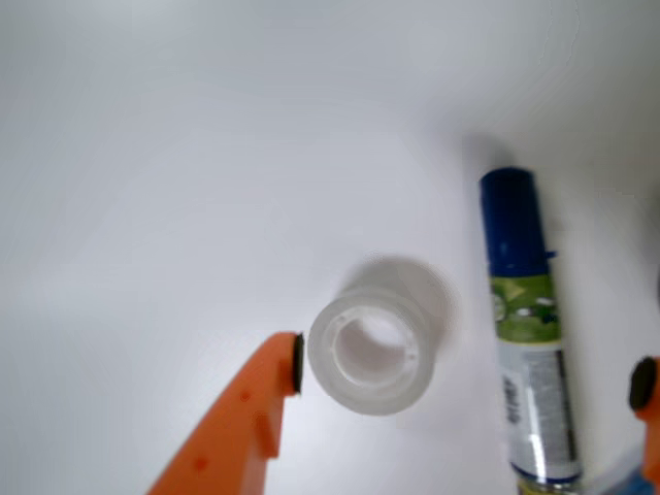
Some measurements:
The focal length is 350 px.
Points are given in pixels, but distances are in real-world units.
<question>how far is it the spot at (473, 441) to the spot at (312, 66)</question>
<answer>~0.159 m</answer>
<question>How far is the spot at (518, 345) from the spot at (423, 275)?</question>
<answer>~0.039 m</answer>
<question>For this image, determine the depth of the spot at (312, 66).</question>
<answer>~0.143 m</answer>
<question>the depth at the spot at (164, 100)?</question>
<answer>~0.159 m</answer>
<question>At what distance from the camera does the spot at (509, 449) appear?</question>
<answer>~0.116 m</answer>
